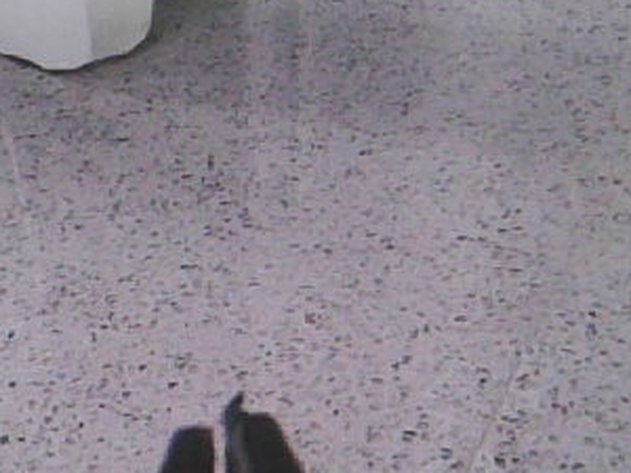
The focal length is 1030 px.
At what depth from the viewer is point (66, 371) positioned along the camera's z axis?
0.895 feet

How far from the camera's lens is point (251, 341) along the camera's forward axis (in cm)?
28.4

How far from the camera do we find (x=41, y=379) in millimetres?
270

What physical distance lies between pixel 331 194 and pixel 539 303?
7.3 cm

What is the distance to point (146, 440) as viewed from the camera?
0.257m

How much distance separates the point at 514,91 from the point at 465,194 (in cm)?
6.4

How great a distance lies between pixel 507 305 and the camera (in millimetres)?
299

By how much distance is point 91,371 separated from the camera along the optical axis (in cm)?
27.3

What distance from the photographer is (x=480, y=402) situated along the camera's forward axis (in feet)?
0.894

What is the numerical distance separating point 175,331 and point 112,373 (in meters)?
0.022

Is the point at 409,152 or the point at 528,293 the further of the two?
the point at 409,152

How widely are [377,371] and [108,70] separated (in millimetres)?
171

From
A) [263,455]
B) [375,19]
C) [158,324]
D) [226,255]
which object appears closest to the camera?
[263,455]

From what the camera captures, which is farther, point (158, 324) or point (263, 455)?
point (158, 324)

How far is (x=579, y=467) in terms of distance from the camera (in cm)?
25.9

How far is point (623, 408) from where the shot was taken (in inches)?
10.77

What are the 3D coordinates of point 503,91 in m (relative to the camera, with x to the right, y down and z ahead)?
(0.067, -0.052, 0.380)

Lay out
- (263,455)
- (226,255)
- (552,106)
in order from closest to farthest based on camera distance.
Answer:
(263,455) < (226,255) < (552,106)

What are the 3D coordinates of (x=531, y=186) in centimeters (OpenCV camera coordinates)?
(6.8, -1.6, 34.0)

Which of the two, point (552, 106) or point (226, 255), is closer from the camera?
point (226, 255)

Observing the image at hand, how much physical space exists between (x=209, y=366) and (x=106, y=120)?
12.0 cm

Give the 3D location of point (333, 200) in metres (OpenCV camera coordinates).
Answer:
(0.006, -0.011, 0.331)

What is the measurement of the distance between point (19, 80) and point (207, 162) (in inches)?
3.41
